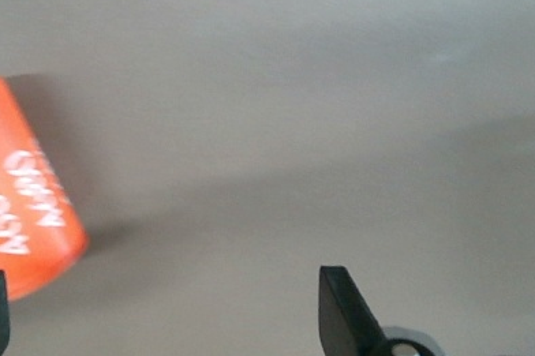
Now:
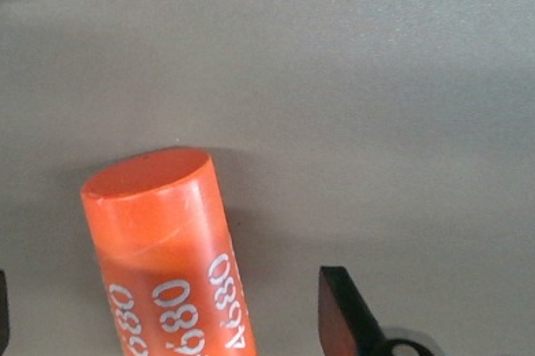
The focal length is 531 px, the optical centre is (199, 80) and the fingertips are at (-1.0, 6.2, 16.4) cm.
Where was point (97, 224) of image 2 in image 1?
out of view
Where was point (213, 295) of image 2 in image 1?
[15, 183]
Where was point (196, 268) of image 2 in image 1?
out of view
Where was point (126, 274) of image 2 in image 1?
out of view
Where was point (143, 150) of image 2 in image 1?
out of view
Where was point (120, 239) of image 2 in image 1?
out of view
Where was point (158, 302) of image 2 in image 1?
out of view
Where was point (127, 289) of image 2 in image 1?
out of view
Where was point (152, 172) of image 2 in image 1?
out of view
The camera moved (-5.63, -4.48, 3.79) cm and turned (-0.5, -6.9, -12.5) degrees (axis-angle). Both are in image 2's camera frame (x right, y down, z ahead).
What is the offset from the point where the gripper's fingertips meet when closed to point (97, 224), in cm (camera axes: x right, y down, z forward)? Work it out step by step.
In image 1: out of view, so can't triangulate
Estimated depth ~ 17.0 cm
Right of the camera = (x - centre x) * depth / focal length = (97 - 199) * 17.0 / 531 = -3.3 cm
Down from the camera = (y - centre y) * depth / focal length = (224 - 80) * 17.0 / 531 = 4.6 cm
From the fingertips = (right, down, depth) - fingertips = (-3.3, 4.6, 17.0) - (-1.0, 6.2, 16.4) = (-2.3, -1.6, 0.6) cm
Between the fingers? maybe
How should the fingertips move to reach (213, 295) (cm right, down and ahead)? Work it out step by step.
In image 1: (15, 183)
Lens distortion: small
With the camera's turn undone = (15, 183) rotated by (0.5, 6.9, 12.5) degrees = (67, 141)
Shift in y = 141 - 295 = -154 px
Pixels from centre = 141 - 80 = 61 px
Depth = (focal length * move down - pixels from centre * move ahead) / shift = (531 * (-4.48) - 61 * 3.79) / (-154) = (-2378.88 - 231.19) / (-154) = -2610.07 / (-154) = 16.9 cm
Right of the camera = (x - centre x) * depth / focal length = (213 - 199) * 16.9 / 531 = 0.4 cm
Down from the camera = (y - centre y) * depth / focal length = (295 - 80) * 16.9 / 531 = 6.8 cm
From the fingertips = (right, down, depth) - fingertips = (0.4, 6.8, 16.9) - (-1.0, 6.2, 16.4) = (1.4, 0.6, 0.5) cm
Between the fingers? yes
